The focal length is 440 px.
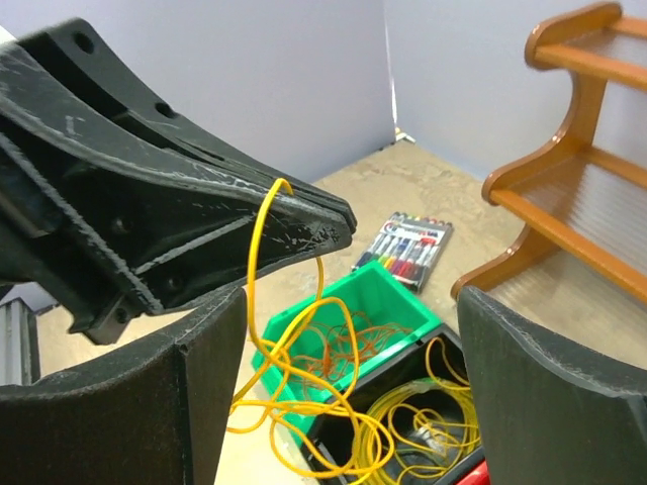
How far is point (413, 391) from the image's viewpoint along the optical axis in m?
0.423

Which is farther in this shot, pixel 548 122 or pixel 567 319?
pixel 548 122

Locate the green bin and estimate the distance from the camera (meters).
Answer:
(403, 297), 0.468 meters

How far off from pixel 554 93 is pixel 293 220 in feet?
1.707

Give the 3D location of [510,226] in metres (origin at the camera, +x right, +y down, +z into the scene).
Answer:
(0.276, -0.023, 0.629)

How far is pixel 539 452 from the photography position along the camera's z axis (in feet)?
0.259

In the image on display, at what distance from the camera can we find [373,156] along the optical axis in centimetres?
85.1

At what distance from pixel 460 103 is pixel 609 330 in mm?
416

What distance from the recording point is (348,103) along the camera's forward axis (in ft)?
2.742

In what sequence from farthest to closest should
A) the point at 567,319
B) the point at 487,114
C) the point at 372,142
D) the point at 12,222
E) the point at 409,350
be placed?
the point at 372,142
the point at 487,114
the point at 567,319
the point at 409,350
the point at 12,222

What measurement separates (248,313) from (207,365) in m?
0.039

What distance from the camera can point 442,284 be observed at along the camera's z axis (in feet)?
1.882

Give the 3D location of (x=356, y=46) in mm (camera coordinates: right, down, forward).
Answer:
(60, -348, 784)

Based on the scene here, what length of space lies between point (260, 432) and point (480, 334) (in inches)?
16.11

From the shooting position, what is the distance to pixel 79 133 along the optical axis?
0.449ft

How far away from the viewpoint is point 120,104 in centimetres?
15.6

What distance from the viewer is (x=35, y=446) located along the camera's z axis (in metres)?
0.056

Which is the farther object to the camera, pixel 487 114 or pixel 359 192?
pixel 359 192
